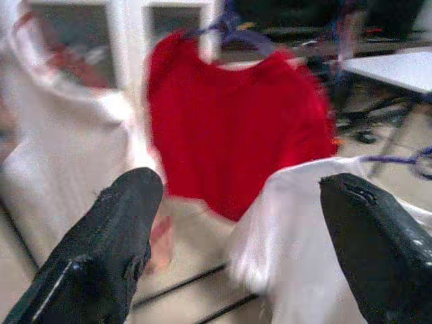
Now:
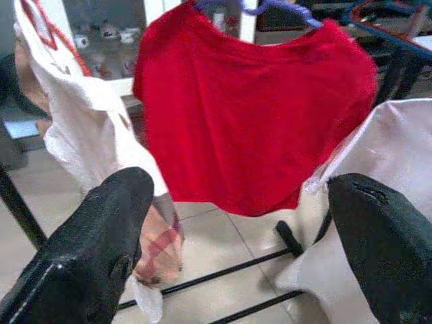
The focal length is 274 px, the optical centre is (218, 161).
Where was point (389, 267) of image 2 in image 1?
on the gripper
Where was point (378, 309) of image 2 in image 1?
on the gripper
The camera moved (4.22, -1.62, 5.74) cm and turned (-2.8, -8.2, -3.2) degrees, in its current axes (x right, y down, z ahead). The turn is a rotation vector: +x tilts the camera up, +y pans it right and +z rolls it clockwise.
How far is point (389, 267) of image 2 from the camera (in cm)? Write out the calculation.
In image 1: it moves with the camera, so can't triangulate
Depth: about 6.9 cm
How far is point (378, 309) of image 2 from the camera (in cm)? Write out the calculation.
In image 1: it moves with the camera, so can't triangulate
Depth: about 7.5 cm
